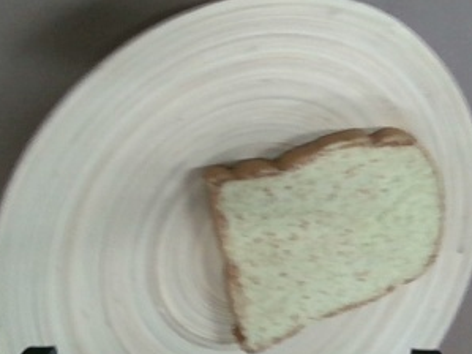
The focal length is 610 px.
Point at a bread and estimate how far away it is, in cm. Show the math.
Position in the image: (330, 237)
Edge pixels: (224, 262), (443, 201)
Size in the image = √((443 - 224)² + (262 - 201)²) = 227 px
Actual size ≈ 14.3 cm
Depth = focal length · actual size / size in the image = 610 · 14.3 / 227 = 38.4 cm
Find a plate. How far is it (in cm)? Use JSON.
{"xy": [127, 242], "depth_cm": 32.9}
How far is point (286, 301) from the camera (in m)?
0.367
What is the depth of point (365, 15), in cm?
32.5
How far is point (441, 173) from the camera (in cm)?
38.4
